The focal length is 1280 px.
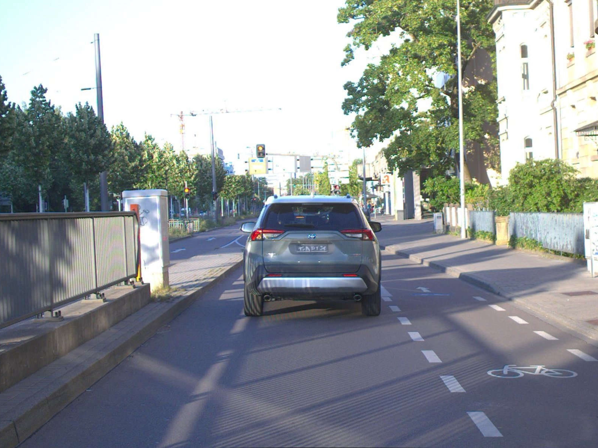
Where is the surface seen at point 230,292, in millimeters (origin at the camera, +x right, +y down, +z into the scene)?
(-1274, 1268, 23913)

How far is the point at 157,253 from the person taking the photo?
21.3 m

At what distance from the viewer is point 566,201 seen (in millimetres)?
35583

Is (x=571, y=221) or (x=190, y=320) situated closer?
(x=190, y=320)

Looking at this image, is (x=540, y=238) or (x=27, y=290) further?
(x=540, y=238)

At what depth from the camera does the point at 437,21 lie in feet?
209

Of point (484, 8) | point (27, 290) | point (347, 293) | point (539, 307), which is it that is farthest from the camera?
point (484, 8)

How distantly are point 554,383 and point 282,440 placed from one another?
351 centimetres

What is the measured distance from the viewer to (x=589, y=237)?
28.0 m

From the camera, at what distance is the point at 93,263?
45.5ft

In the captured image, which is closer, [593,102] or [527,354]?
[527,354]

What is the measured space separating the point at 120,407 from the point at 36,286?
1.67 m

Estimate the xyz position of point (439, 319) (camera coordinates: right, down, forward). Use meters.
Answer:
(1.94, 1.32, 17.67)

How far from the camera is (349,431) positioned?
29.5 feet

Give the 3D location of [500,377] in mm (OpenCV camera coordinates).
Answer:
(1848, 1399, 11728)

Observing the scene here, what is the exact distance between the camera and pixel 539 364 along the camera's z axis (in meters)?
12.5

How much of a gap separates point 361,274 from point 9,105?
72.0 ft

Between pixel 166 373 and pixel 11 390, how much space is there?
2742mm

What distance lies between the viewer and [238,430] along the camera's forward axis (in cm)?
897

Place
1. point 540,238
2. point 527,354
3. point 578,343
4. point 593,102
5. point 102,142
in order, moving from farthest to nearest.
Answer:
1. point 102,142
2. point 593,102
3. point 540,238
4. point 578,343
5. point 527,354

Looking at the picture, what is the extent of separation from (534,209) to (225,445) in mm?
29085

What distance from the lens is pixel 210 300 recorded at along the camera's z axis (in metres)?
21.5

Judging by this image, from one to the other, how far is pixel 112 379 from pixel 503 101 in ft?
185
